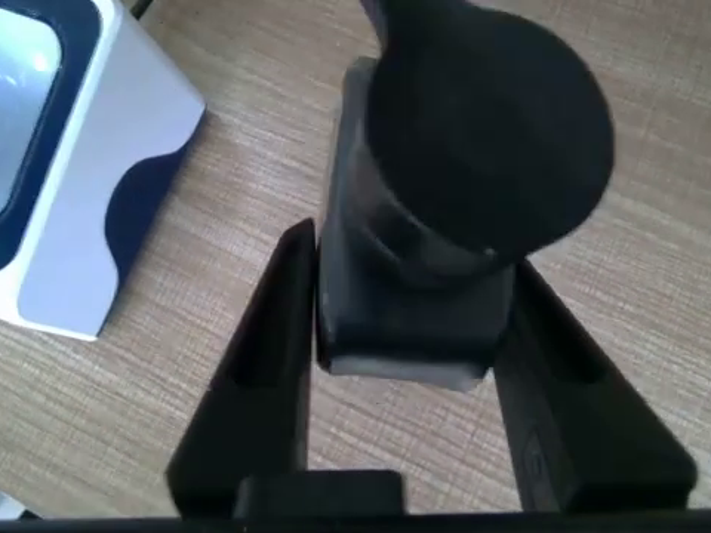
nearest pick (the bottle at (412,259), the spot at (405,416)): The bottle at (412,259).
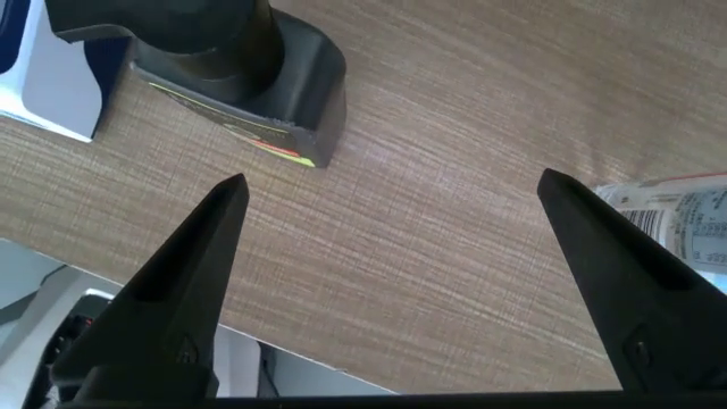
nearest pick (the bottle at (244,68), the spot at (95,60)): The bottle at (244,68).
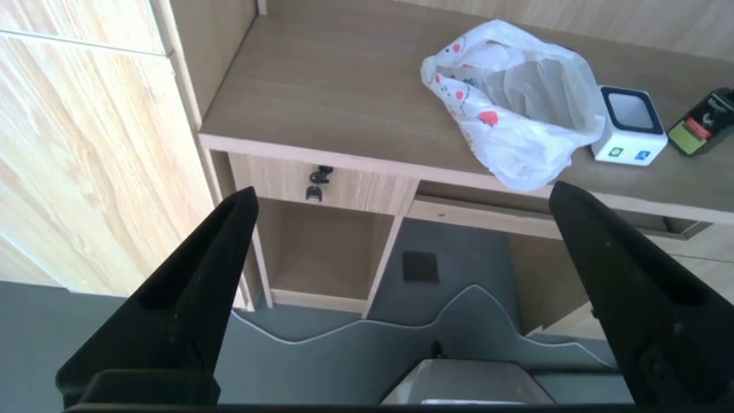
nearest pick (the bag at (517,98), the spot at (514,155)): The spot at (514,155).
